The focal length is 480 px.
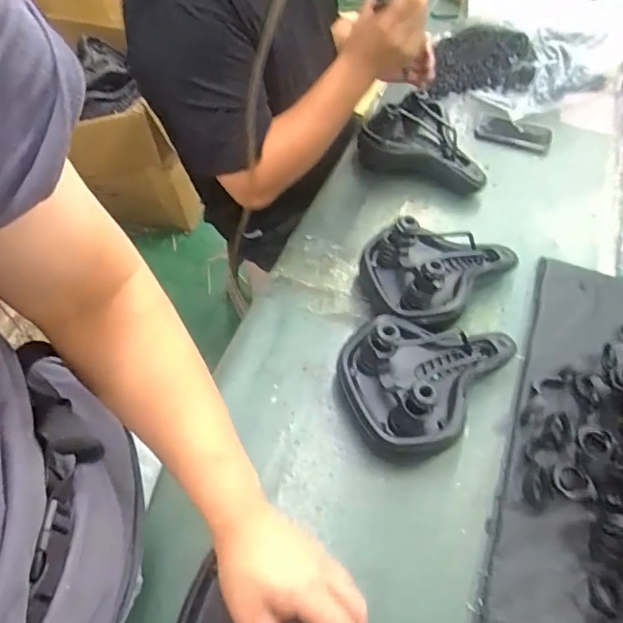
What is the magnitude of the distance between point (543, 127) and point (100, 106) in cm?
123.1

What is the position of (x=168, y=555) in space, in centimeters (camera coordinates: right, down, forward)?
(-17.1, 29.2, 57.8)

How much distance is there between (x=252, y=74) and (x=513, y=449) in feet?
2.11

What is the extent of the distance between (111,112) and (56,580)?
146.6 centimetres

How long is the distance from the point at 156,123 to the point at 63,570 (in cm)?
143.4

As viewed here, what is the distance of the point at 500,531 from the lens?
0.58 metres

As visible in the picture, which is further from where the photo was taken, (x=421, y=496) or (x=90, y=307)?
(x=421, y=496)

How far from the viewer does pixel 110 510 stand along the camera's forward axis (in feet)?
1.15

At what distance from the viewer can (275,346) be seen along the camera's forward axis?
71.6 centimetres

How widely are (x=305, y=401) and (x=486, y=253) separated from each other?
0.37 metres

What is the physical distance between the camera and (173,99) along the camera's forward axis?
754 mm

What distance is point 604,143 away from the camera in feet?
3.20

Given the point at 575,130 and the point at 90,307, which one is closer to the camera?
the point at 90,307

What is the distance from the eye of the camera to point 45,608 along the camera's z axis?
0.903 feet

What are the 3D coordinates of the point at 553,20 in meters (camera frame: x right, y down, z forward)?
(0.562, -0.673, 1.119)

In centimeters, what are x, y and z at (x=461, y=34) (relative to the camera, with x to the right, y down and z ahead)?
(37.5, -69.1, 120.4)

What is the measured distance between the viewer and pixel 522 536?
0.57m

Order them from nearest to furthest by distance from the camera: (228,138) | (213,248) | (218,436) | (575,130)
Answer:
(218,436), (228,138), (575,130), (213,248)

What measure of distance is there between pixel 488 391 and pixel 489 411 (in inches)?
1.20

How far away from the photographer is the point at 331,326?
29.07 inches

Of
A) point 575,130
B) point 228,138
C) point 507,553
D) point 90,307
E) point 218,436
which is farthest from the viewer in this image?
point 575,130

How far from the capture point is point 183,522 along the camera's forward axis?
1.940ft

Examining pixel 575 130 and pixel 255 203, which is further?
pixel 575 130
